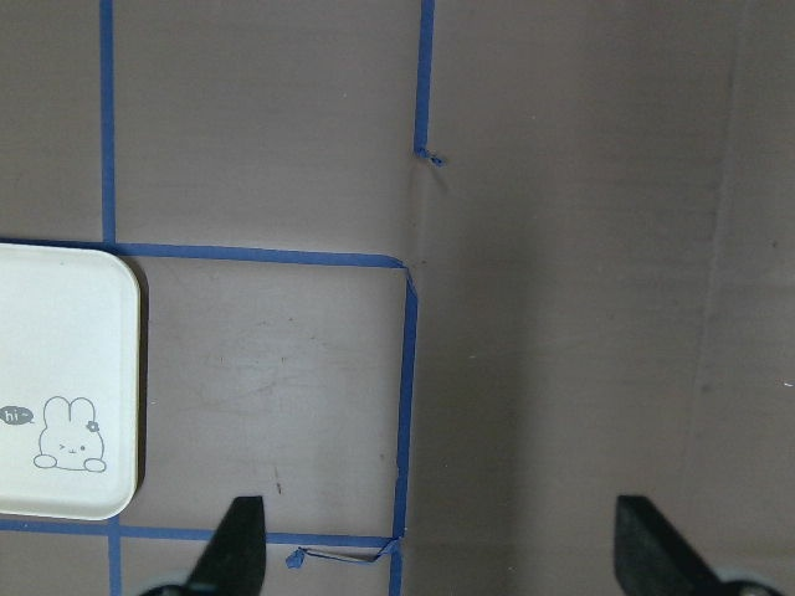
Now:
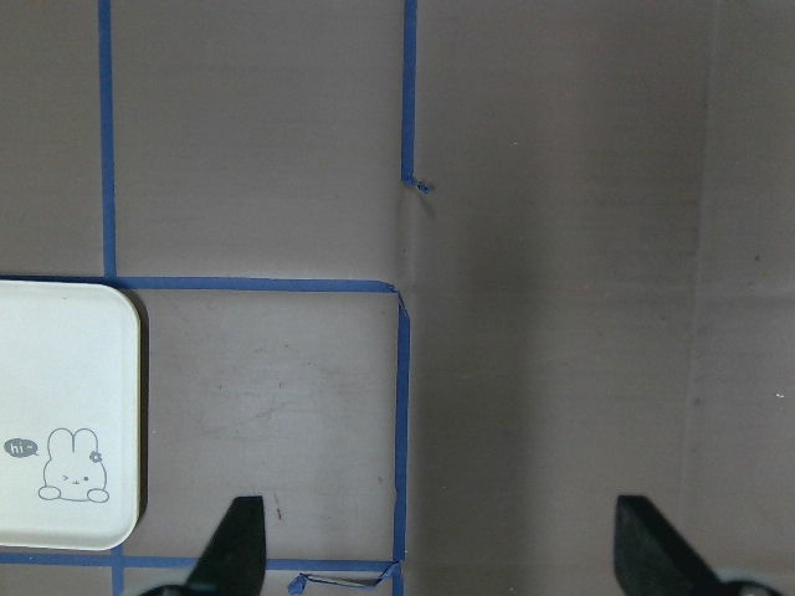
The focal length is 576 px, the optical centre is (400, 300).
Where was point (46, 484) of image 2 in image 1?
[42, 453]
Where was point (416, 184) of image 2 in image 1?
[429, 157]
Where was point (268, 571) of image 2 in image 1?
[268, 550]
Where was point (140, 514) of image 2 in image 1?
[138, 484]
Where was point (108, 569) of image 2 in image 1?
[105, 538]
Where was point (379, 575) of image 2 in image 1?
[378, 551]
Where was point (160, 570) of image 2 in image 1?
[158, 541]
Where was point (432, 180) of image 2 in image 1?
[446, 154]
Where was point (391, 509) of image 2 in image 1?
[392, 487]
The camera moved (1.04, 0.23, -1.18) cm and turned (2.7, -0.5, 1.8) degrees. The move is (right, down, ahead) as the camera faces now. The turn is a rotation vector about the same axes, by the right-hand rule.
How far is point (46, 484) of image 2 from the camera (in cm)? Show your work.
Same point in image 1: (42, 453)
Lens distortion: small
Corrected for the turn = (42, 453) rotated by (-2.7, 0.5, -1.8) degrees = (49, 493)
Disparity in y = 493 - 484 = 9 px, too small to triangulate
Estimated depth ≈ 48.4 cm
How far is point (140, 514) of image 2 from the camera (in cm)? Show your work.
Same point in image 1: (138, 484)
Lens distortion: small
Corrected for the turn = (138, 484) rotated by (-2.7, 0.5, -1.8) degrees = (146, 522)
Disparity in y = 522 - 514 = 8 px, too small to triangulate
Estimated depth ≈ 48.8 cm
